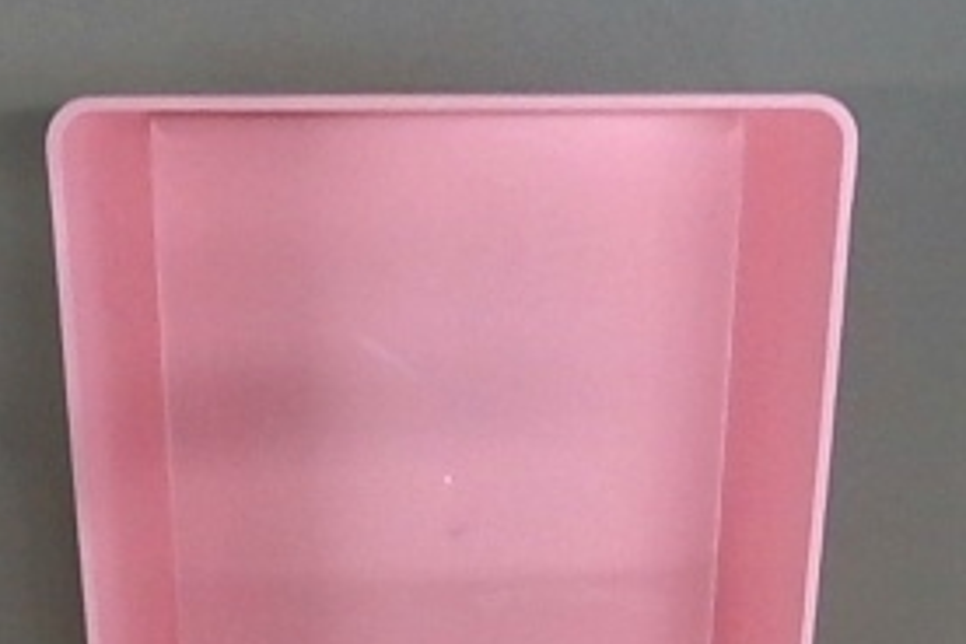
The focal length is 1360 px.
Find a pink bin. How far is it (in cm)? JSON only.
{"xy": [456, 379], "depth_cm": 52.5}
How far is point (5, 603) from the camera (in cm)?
55.3
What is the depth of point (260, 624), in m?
0.557
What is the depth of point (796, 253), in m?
0.443
